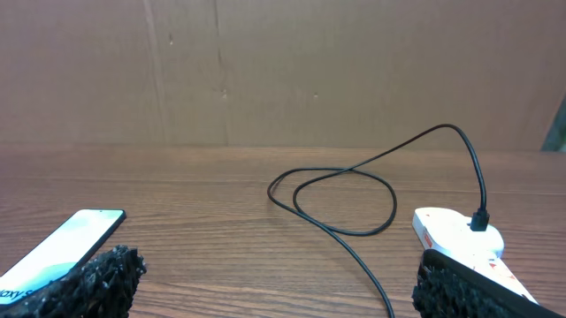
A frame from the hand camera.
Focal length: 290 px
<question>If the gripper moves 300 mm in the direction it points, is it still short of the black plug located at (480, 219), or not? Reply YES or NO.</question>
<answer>NO</answer>
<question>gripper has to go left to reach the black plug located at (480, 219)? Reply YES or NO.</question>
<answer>NO</answer>
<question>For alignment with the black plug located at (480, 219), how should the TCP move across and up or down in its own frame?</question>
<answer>205 mm right / 108 mm down</answer>
